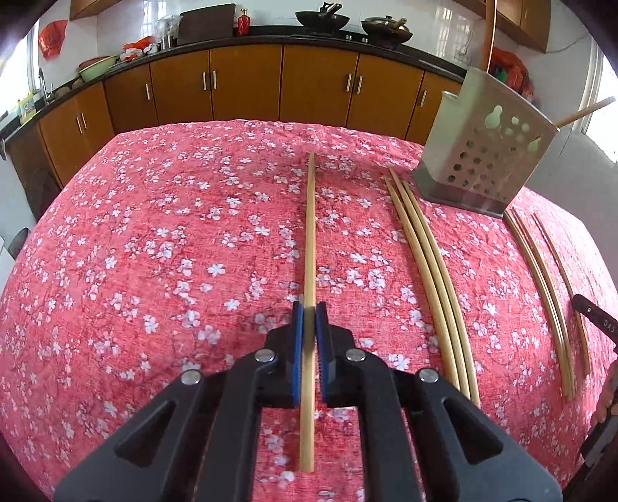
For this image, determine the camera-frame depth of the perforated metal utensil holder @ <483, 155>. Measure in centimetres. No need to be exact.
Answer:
Roughly 17 cm.
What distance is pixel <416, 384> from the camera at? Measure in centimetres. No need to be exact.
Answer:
Roughly 6 cm.
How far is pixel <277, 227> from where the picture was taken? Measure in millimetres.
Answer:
Roughly 174 mm.
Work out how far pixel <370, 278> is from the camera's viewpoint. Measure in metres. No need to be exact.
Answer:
Roughly 0.15 m.
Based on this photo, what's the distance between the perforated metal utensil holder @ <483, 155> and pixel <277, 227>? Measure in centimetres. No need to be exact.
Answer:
Roughly 21 cm.
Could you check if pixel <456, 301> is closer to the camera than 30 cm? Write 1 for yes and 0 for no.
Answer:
1
